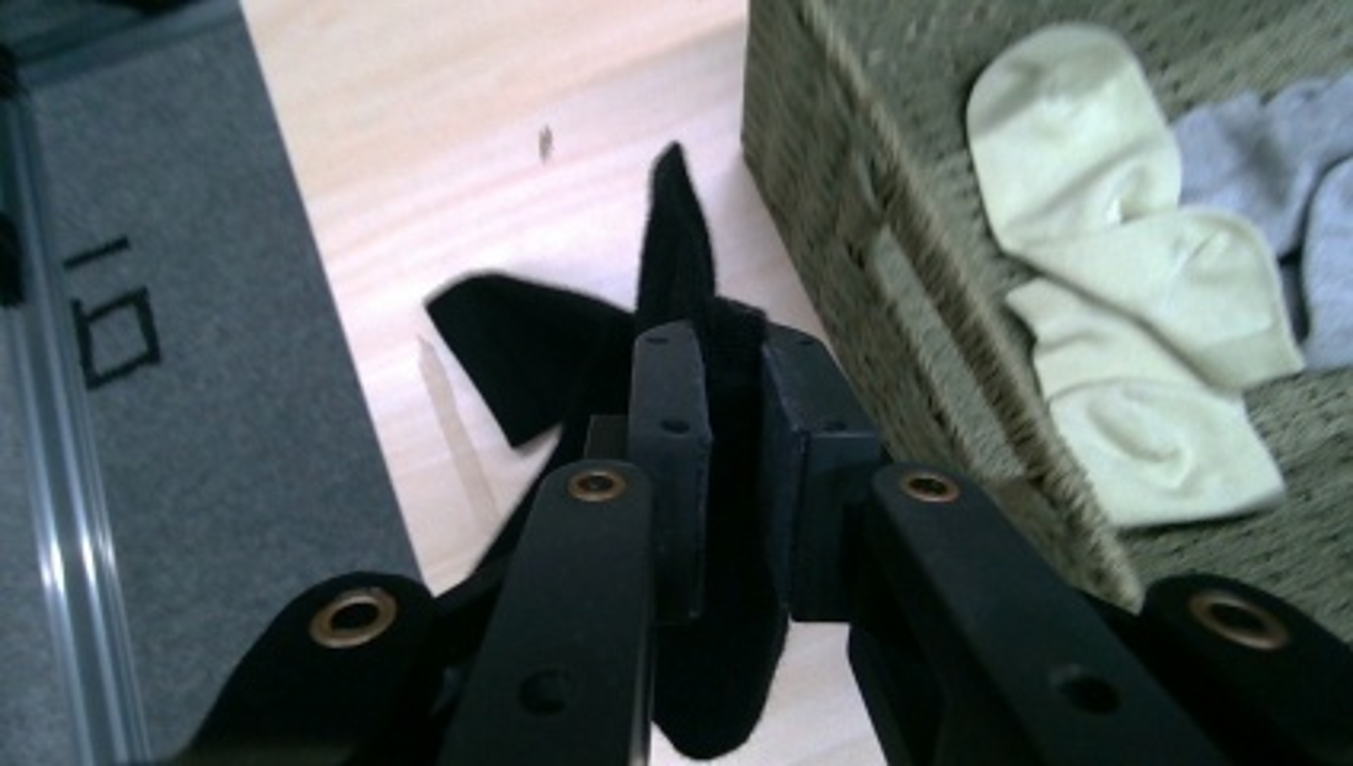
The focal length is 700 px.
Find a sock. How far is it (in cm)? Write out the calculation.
Pixel: (1156, 432)
Opposite edges: (1090, 300), (1203, 518)
Size in pixels = sqrt((1203 - 1090)**2 + (518 - 300)**2) = 246 px
Actual size ~ 9.0 cm
Depth = focal length * actual size / size in pixels = 700 * 9.0 / 246 = 25.6 cm
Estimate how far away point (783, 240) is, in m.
0.30
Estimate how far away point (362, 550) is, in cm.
92.4
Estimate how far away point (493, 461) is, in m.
0.28
